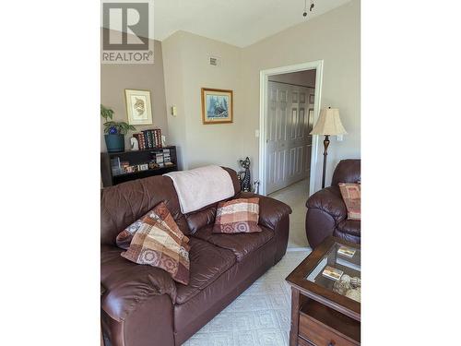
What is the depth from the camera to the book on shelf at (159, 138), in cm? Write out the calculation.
Edge pixels: (157, 128), (159, 147)
Physical size across the line of sight ≈ 25.3 cm
Size in the image = √((159 - 157)² + (147 - 128)²) = 19 px
Focal length ≈ 250 px
Distance = focal length × physical size / size in the image = 250 × 25.3 / 19 = 332.9 cm
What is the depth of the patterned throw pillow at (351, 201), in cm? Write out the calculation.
Edge pixels: (349, 183), (349, 219)
Physical size across the line of sight ≈ 33.1 cm
Size in the image = 219 - 183 = 36 px
Distance = focal length × physical size / size in the image = 250 × 33.1 / 36 = 229.9 cm
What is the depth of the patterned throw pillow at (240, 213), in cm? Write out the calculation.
Edge pixels: (215, 216), (259, 216)
Physical size across the line of sight ≈ 35.9 cm
Size in the image = 259 - 215 = 44 px
Distance = focal length × physical size / size in the image = 250 × 35.9 / 44 = 204.0 cm
